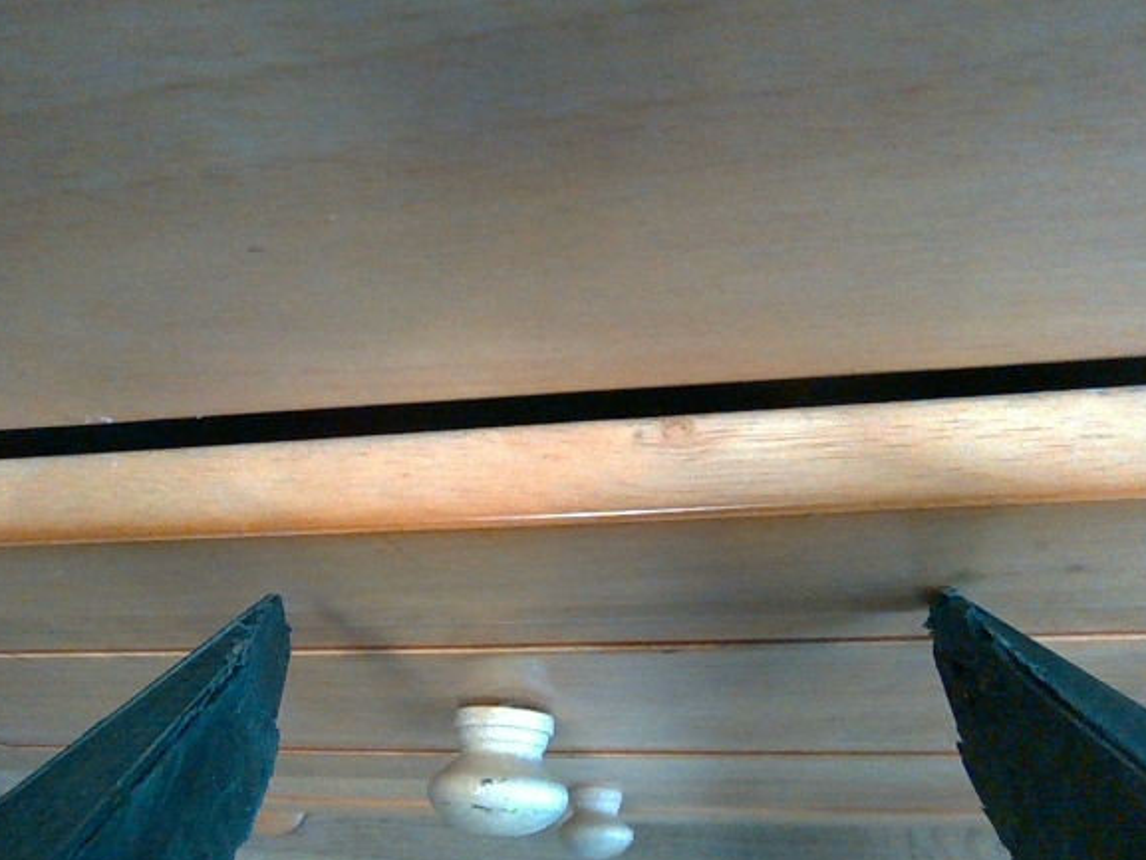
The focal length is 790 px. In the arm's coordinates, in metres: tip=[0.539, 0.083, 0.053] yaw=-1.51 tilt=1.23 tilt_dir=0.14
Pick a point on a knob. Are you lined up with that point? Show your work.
Knob: pixel (501, 769)
Going straight down, the gripper lands at: (593, 614)
Error right in the picture: about -0.021 m
Error up in the picture: about -0.006 m
Picture right, in the arm's axes = (cos(yaw), sin(yaw)) = (cos(-1.51), sin(-1.51)) = (0.061, -0.998)
Picture up, in the arm's axes = (-sin(yaw), cos(yaw)) = (0.998, 0.061)
Move = error right * picture right + error up * picture up = -0.021 * (0.061, -0.998) + (-0.006) * (0.998, 0.061) = (-0.007, 0.021) m
Target = tip + move = (0.539, 0.083) + (-0.007, 0.021) = (0.532, 0.104) m
Distance to move = sqrt((-0.007)^2 + 0.021^2) = 0.022 m
Lined up (within 0.02 m)? 0.022 >= 0.02, so no
